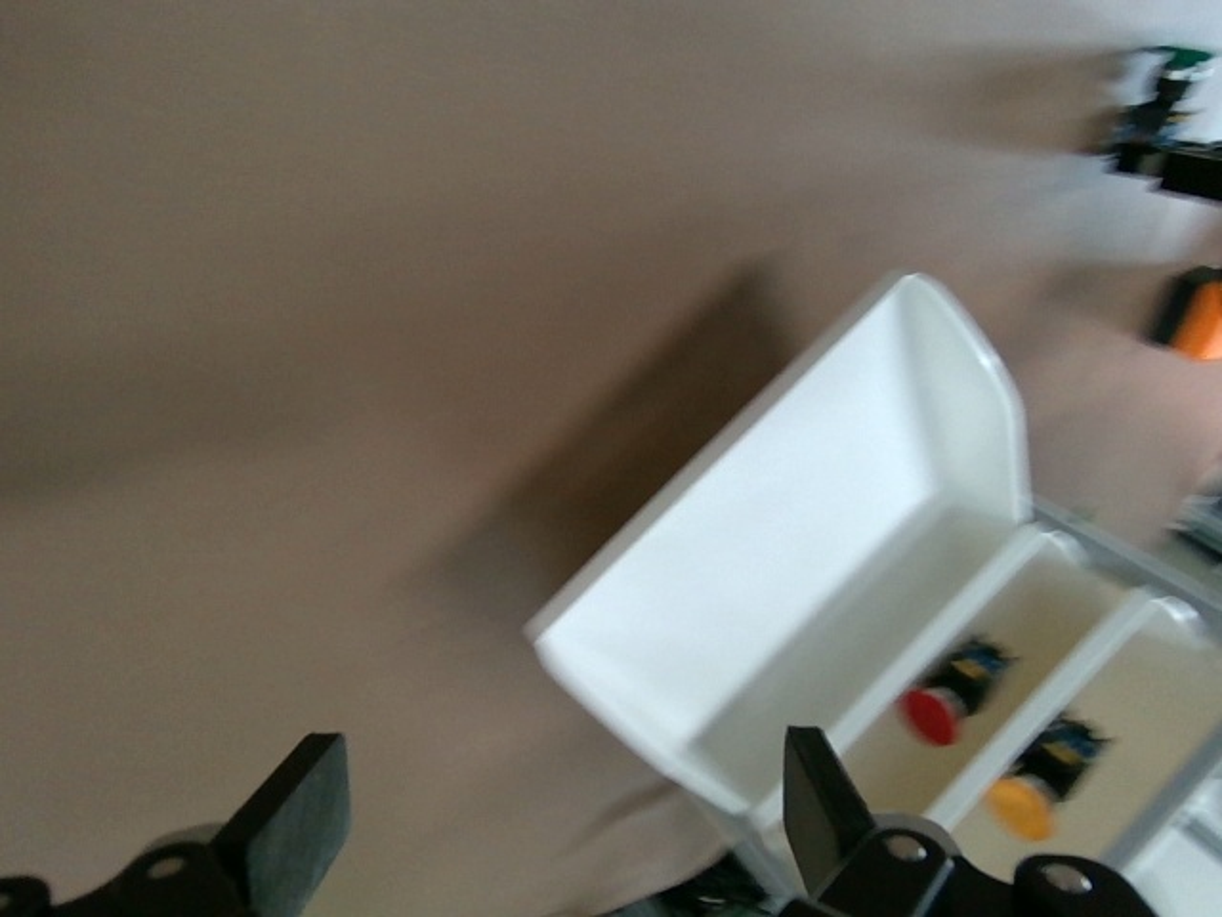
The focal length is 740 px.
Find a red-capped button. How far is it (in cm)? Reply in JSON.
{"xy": [934, 711], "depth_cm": 43.4}
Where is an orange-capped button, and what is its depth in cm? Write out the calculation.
Location: (1020, 801)
Edges: (1008, 829), (1038, 785)
Apparent size = √((1038 - 1008)² + (829 - 785)²) = 53 px
Physical size ≈ 3.0 cm
Depth = focal length × physical size / apparent size = 740 × 3.0 / 53 = 41.9 cm
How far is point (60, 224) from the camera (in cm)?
23.5
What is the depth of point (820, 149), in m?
0.394
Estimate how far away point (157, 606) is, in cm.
32.2
